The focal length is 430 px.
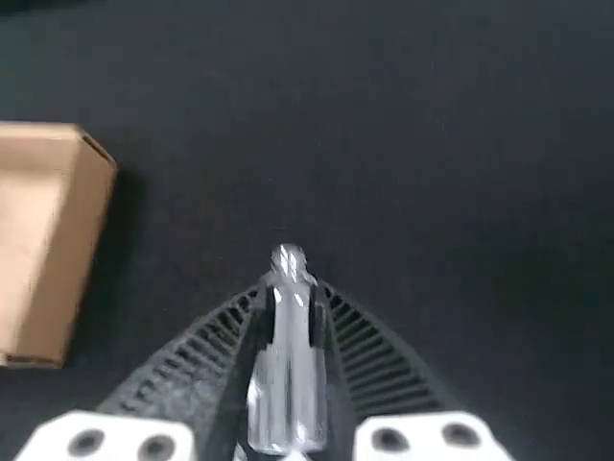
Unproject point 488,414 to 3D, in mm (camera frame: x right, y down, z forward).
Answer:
(105, 106, 245)

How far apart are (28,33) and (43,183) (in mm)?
154

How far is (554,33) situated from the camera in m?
0.309

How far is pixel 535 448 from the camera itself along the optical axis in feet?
0.779

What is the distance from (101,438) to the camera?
0.245 feet

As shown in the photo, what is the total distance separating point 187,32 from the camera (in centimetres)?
35.5

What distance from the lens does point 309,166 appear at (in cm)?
30.5

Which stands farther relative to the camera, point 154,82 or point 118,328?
point 154,82

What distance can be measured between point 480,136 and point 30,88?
35.5 cm

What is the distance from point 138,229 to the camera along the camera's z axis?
0.308 m

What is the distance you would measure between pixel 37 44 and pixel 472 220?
0.381 m

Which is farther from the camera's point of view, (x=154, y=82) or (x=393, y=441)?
(x=154, y=82)

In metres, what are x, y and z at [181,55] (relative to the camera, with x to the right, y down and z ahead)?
(-0.096, -0.136, 0.349)

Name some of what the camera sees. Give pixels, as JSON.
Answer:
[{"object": "uncapped clear plastic bottle", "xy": [286, 335]}]

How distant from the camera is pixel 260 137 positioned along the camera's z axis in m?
0.317

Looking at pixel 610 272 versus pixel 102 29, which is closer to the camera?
pixel 610 272

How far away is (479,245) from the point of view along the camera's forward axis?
0.273 metres

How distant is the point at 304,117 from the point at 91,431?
0.888 ft
